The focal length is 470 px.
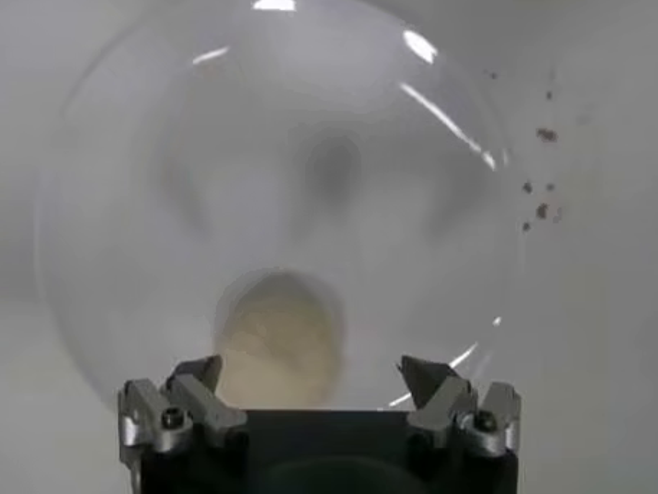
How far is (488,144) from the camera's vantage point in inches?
13.43

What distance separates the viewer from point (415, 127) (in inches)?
12.85

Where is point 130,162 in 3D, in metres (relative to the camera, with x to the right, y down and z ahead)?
(-0.131, -0.056, 0.300)

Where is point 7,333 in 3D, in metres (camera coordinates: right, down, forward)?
(-0.212, 0.057, 0.292)

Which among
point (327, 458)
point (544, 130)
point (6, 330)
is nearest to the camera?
point (327, 458)

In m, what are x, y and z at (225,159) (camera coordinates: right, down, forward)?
(-0.071, -0.059, 0.314)

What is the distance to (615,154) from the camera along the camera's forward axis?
0.36m

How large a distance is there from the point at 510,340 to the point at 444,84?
185mm

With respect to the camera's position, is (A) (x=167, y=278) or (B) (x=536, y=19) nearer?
(A) (x=167, y=278)

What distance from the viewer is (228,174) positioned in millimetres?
315

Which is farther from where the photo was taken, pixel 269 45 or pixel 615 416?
pixel 615 416

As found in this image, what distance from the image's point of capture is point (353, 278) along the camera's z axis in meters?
0.33

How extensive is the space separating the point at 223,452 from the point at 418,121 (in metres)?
0.25

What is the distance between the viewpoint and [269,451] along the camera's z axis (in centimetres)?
14.2

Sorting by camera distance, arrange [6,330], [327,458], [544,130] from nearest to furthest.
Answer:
1. [327,458]
2. [6,330]
3. [544,130]

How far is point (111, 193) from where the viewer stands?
297 millimetres

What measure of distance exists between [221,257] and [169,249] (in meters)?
0.04

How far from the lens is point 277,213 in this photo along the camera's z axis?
32.0 cm

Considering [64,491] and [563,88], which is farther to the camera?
[563,88]

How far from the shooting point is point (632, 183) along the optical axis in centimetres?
36.0

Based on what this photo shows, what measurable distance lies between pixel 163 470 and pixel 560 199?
32.2cm

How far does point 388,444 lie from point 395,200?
0.20m

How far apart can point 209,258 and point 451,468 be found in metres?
0.21
